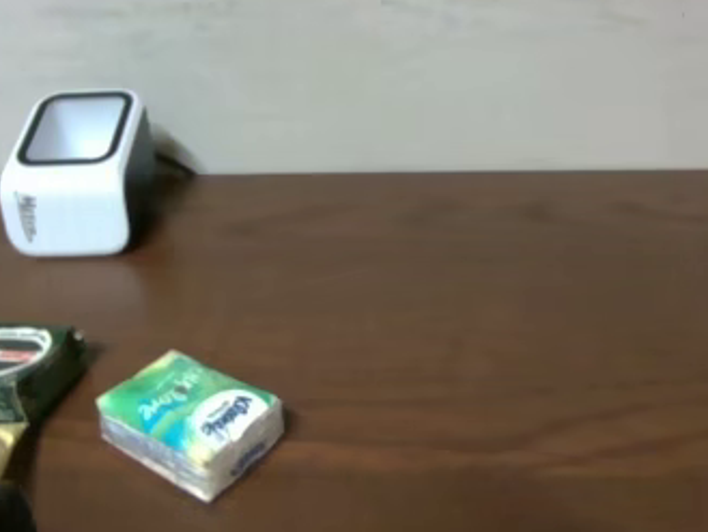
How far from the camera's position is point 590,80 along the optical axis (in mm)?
565

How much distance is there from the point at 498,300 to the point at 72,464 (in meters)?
0.26

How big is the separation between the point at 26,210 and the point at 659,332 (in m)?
0.42

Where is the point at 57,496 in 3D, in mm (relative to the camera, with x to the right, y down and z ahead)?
(-136, 105, 319)

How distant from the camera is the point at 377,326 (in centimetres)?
41.7

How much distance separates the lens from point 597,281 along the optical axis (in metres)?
0.45

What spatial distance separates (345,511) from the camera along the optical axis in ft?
0.99

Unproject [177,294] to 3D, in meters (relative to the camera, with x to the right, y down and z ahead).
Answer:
(-0.115, 0.018, 0.462)

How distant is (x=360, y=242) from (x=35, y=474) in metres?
0.26

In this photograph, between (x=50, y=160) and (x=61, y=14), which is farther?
(x=61, y=14)

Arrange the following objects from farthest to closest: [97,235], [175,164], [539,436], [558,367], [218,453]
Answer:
1. [175,164]
2. [97,235]
3. [558,367]
4. [539,436]
5. [218,453]

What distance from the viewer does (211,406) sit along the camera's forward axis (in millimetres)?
317

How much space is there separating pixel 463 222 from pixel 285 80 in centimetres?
19.4

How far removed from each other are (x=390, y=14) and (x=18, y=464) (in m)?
0.41

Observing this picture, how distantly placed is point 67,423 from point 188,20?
34.7 centimetres

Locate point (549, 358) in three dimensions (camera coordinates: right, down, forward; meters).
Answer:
(0.108, 0.051, 0.380)

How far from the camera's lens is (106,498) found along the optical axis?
31.6 cm

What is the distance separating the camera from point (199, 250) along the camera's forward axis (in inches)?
20.11

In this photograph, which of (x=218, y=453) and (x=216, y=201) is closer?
(x=218, y=453)

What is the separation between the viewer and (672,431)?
32.7 centimetres

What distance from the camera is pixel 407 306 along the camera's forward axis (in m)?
0.43

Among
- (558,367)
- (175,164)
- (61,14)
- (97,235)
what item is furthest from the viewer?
(175,164)

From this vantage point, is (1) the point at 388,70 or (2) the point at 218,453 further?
(1) the point at 388,70
